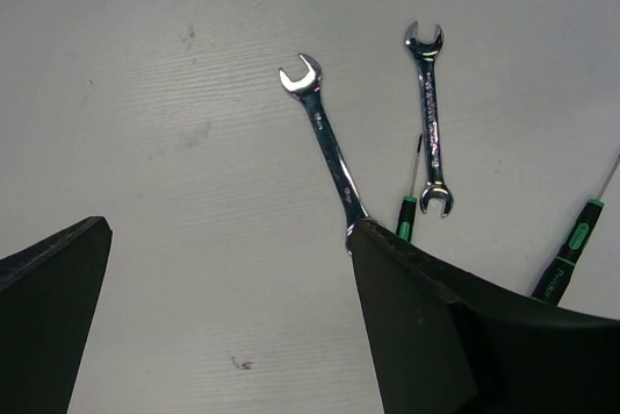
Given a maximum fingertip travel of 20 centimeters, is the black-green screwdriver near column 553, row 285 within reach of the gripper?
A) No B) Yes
A
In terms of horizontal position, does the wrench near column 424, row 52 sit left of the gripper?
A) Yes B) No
B
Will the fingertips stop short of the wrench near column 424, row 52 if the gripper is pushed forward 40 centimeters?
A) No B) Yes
A
